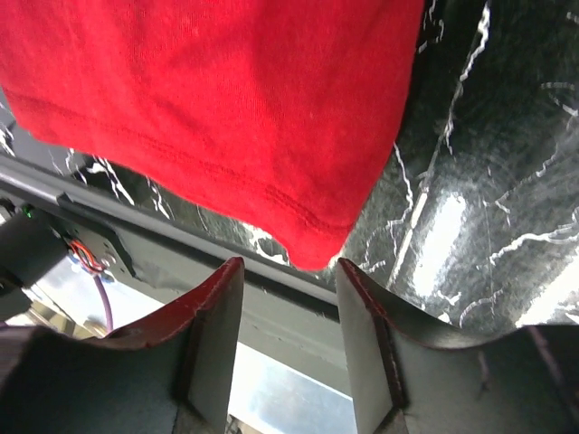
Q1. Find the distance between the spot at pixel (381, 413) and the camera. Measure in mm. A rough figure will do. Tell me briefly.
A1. Maybe 77 millimeters.

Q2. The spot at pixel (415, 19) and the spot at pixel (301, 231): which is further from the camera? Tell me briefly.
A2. Farther: the spot at pixel (301, 231)

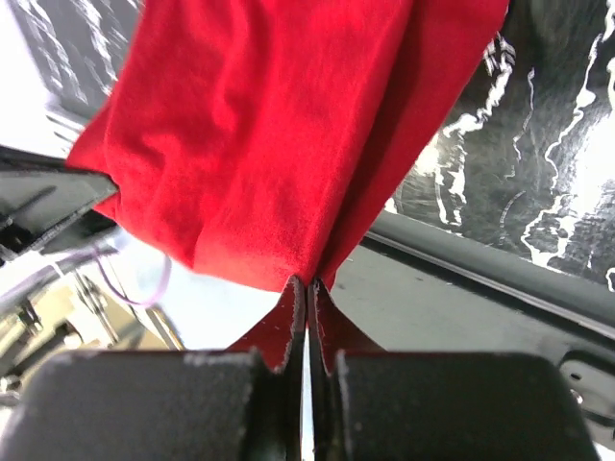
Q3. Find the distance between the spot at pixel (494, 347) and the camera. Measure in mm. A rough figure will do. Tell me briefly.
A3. Maybe 288 millimeters.

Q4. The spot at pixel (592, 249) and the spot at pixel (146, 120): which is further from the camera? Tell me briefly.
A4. Farther: the spot at pixel (146, 120)

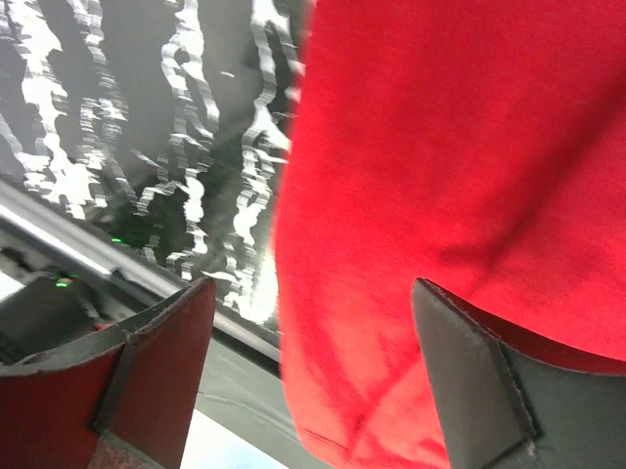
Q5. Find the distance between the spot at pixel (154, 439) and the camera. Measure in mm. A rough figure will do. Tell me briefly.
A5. Maybe 95 millimeters.

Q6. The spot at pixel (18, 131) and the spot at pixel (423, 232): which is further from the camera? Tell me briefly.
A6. Farther: the spot at pixel (18, 131)

